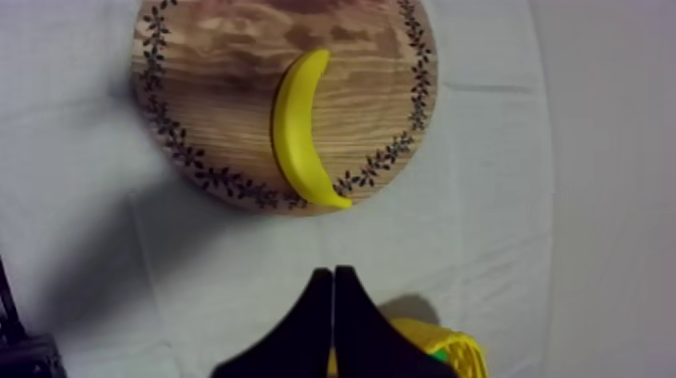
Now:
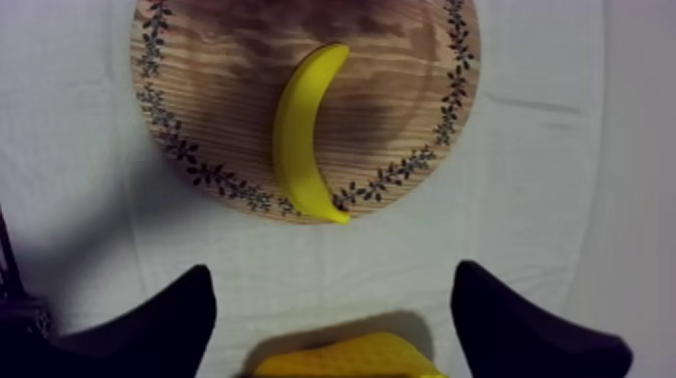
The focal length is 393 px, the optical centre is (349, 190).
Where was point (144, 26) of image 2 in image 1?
[144, 44]
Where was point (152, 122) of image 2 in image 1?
[158, 131]
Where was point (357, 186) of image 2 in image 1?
[351, 174]
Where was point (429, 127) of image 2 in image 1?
[404, 115]
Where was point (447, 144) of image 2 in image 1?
[421, 128]
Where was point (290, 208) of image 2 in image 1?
[295, 202]
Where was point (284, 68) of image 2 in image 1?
[273, 76]
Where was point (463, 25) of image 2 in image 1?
[418, 26]
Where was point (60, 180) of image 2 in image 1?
[63, 203]
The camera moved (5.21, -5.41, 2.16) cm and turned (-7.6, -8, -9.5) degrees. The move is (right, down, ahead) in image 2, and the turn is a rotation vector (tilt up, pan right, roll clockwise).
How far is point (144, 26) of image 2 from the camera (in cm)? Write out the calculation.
Same point in image 1: (144, 44)
Lens distortion: too large to triangulate
Estimated depth ≈ 25.3 cm
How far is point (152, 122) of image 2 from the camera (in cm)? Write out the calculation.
Same point in image 1: (158, 131)
Lens distortion: too large to triangulate
Estimated depth ≈ 27.4 cm
